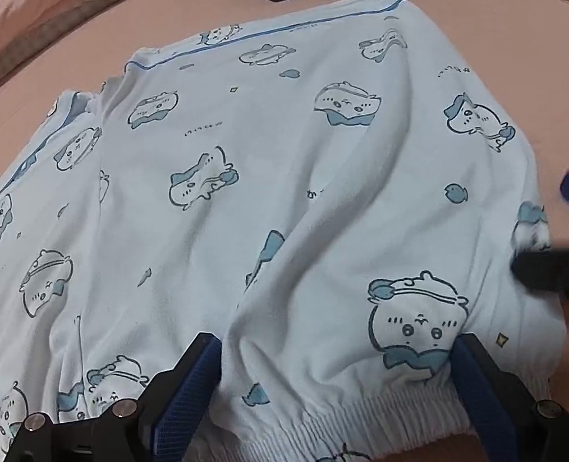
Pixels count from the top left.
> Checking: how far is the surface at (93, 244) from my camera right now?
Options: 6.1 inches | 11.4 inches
6.1 inches
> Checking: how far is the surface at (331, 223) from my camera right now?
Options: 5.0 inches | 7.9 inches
5.0 inches
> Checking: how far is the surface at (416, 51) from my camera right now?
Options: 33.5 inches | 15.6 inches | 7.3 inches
7.3 inches
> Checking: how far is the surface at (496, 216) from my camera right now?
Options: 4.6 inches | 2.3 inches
4.6 inches
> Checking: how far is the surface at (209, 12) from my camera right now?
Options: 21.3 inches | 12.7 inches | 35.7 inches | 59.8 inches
12.7 inches
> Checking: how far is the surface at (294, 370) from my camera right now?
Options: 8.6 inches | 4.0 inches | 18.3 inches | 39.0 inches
4.0 inches
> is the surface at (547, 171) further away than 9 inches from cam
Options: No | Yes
No
